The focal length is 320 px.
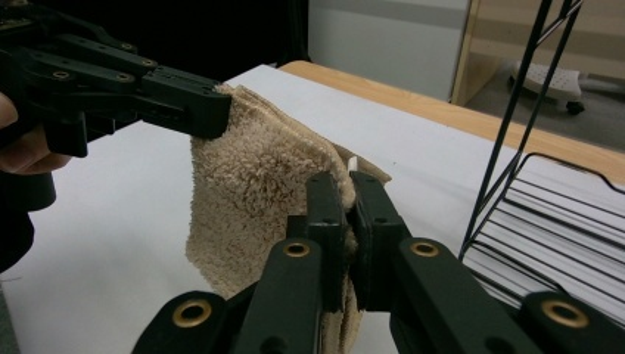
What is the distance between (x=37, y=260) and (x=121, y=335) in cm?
14.8

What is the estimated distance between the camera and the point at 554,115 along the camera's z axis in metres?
1.462

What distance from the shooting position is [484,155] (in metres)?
0.392

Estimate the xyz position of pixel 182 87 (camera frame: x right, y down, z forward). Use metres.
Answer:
(-0.060, -0.042, 0.147)

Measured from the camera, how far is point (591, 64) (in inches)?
43.24

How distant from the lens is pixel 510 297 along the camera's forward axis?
10.17 inches

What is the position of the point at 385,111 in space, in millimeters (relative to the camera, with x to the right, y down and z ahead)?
(114, -102, 493)

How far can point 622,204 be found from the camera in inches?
12.68

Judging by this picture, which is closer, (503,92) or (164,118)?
(164,118)

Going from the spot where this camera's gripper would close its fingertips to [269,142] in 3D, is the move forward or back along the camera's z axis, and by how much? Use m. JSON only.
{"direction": "forward", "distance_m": 0.026}

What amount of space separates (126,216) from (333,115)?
313 mm

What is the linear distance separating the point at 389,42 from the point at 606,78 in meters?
1.172

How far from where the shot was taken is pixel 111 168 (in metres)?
0.437

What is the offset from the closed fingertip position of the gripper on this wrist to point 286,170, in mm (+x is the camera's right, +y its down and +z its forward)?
(-19, -11, 19)

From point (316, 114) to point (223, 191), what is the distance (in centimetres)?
36.1

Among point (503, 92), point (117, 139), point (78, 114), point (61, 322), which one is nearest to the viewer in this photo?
point (78, 114)

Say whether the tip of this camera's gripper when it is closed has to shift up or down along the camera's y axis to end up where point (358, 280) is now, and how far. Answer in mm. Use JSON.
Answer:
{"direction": "down", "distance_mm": 20}

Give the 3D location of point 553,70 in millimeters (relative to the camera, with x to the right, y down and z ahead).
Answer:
(187, -83, 245)

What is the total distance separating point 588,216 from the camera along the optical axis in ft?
1.027

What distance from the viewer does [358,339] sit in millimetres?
244

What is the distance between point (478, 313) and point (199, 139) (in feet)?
0.484

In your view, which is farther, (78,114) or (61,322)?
(61,322)

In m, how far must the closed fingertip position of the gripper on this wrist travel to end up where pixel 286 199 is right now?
0.030

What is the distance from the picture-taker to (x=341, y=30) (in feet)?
5.338

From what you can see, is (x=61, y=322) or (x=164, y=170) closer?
(x=61, y=322)

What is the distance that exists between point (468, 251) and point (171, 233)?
0.978 feet

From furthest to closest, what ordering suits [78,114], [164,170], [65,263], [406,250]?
[164,170] > [65,263] > [78,114] > [406,250]
